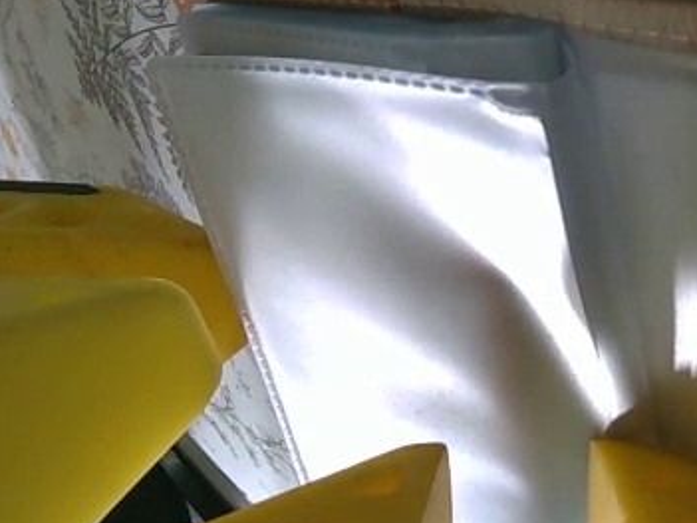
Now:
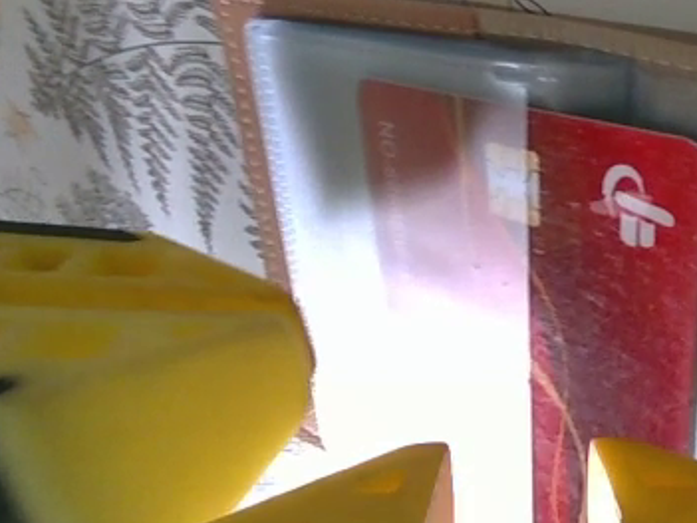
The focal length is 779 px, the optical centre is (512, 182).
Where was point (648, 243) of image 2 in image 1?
moved
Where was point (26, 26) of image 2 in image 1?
[64, 14]
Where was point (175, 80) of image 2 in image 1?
hidden
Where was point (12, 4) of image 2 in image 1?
out of view
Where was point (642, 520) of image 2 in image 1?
on the gripper
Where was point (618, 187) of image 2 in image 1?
moved
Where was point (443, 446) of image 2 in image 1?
on the gripper
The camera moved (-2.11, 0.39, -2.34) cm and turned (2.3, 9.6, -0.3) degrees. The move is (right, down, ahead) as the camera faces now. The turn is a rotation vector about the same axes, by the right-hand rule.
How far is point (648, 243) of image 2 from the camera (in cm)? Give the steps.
Match in image 1: it moved, so can't triangulate
Depth by eye: about 9.4 cm
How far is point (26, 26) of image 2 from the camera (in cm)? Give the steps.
Match in image 1: (64, 14)
Lens distortion: small
Corrected for the turn = (64, 14) rotated by (-2.3, -9.6, 0.3) degrees = (-124, 25)
Parallax in x = -124 - 26 = -150 px
Pixels from centre = -124 - 512 = -636 px
Depth = (focal length * move right - pixels from centre * move ahead) / parallax = (779 * (-2.11) - (-636) * (-2.34)) / (-150) = (-1643.69 - 1488.24) / (-150) = -3131.93 / (-150) = 20.9 cm
